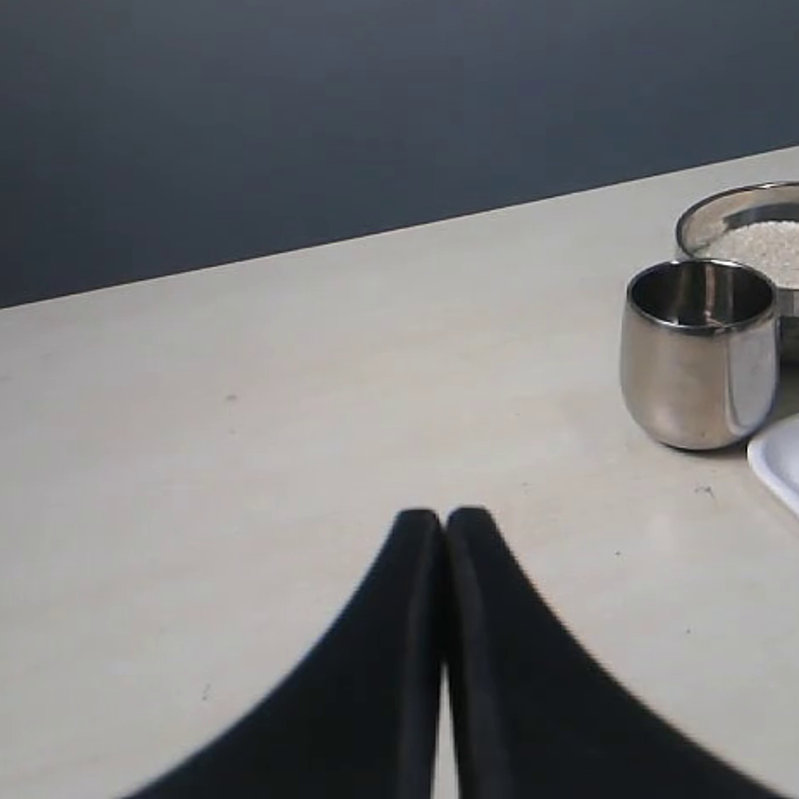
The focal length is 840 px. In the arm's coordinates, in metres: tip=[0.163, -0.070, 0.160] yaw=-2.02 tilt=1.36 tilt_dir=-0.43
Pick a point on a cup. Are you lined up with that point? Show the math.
Cup: at (698, 353)
Going straight down, the gripper lands: below the image
Error right in the image ≈ 0.110 m
Error up in the image ≈ 0.253 m
Image right, in the arm's axes = (cos(yaw), sin(yaw)) = (cos(-2.02), sin(-2.02)) = (-0.434, -0.901)
Image up, in the arm's axes = (-sin(yaw), cos(yaw)) = (0.901, -0.434)
Move = error right × image right + error up × image up = 0.110 × (-0.434, -0.901) + 0.253 × (0.901, -0.434) = (0.180, -0.209) m
Goal = tip + move = (0.163, -0.070) + (0.180, -0.209) = (0.343, -0.279) m
Distance to move = √(0.180² + (-0.209)²) = 0.276 m
Lined up (within 0.02 m)? 0.276 ≥ 0.02, so no
